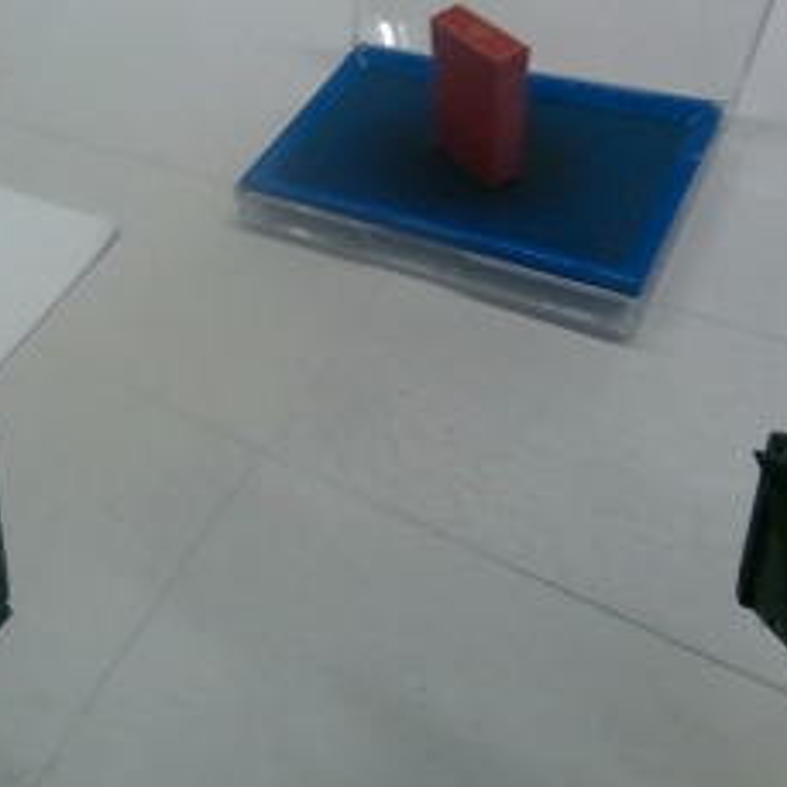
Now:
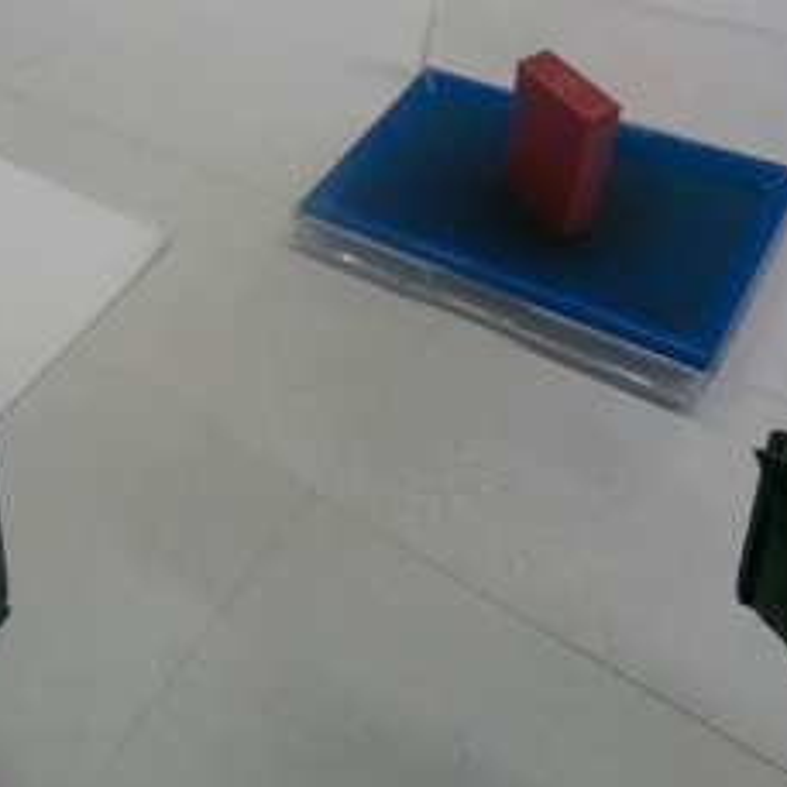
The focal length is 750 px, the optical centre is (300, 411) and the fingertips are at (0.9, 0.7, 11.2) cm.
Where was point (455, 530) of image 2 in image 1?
[405, 474]
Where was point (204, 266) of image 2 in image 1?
[153, 251]
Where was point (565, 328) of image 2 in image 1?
[503, 272]
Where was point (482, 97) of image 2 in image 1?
[412, 67]
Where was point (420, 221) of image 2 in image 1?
[357, 186]
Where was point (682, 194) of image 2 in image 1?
[606, 136]
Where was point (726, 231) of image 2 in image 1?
[651, 167]
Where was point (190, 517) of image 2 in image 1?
[146, 484]
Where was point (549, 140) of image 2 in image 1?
[468, 91]
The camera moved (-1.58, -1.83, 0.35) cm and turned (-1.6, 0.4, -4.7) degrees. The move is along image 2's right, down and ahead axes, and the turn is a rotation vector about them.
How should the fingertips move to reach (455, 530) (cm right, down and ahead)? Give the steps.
Same point in image 1: (405, 474)
Lens distortion: small
Without the rotation = (405, 474) rotated by (1.6, -0.4, 4.7) degrees = (395, 461)
Parallax in y = 461 - 530 = -69 px
Pixels from centre = 461 - 411 = 50 px
Depth = (focal length * move down - pixels from centre * move ahead) / parallax = (750 * (-1.83) - 50 * 0.35) / (-69) = (-1372.5 - 17.5) / (-69) = -1390 / (-69) = 20.1 cm
Right of the camera = (x - centre x) * depth / focal length = (455 - 300) * 20.1 / 750 = 4.2 cm
Down from the camera = (y - centre y) * depth / focal length = (530 - 411) * 20.1 / 750 = 3.2 cm
Offset = (right, down, depth) - fingertips = (4.2, 3.2, 20.1) - (0.9, 0.7, 11.2) = (3.3, 2.5, 8.9) cm
Between the fingers? no
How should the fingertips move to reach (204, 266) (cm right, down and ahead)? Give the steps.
Same point in image 1: (153, 251)
Lens distortion: small
Without the rotation = (153, 251) rotated by (1.6, -0.4, 4.7) degrees = (161, 217)
Parallax in y = 217 - 266 = -49 px
Pixels from centre = 217 - 411 = -194 px
Depth = (focal length * move down - pixels from centre * move ahead) / parallax = (750 * (-1.83) - (-194) * 0.35) / (-49) = (-1372.5 - (-67.9)) / (-49) = -1304.6 / (-49) = 26.6 cm
Right of the camera = (x - centre x) * depth / focal length = (204 - 300) * 26.6 / 750 = -3.4 cm
Down from the camera = (y - centre y) * depth / focal length = (266 - 411) * 26.6 / 750 = -5.1 cm
Offset = (right, down, depth) - fingertips = (-3.4, -5.1, 26.6) - (0.9, 0.7, 11.2) = (-4.3, -5.8, 15.4) cm
Between the fingers? no
